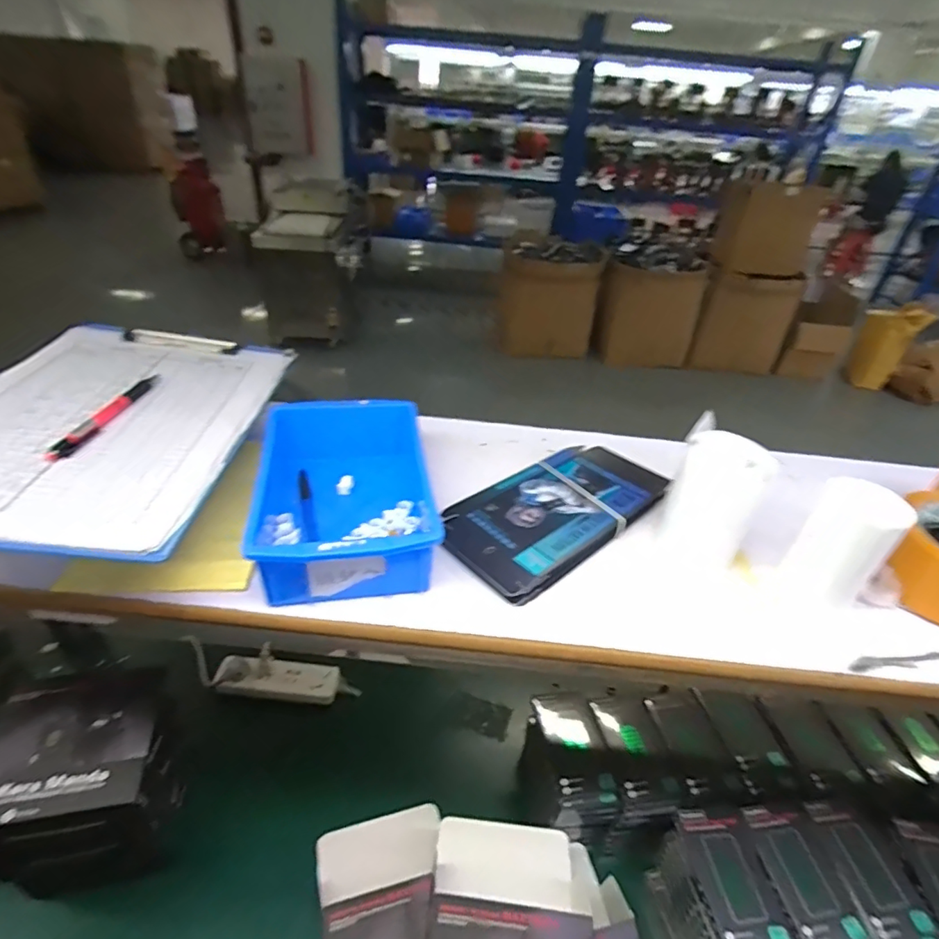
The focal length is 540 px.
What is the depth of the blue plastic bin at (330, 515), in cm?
46.3
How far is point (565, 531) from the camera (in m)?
0.485
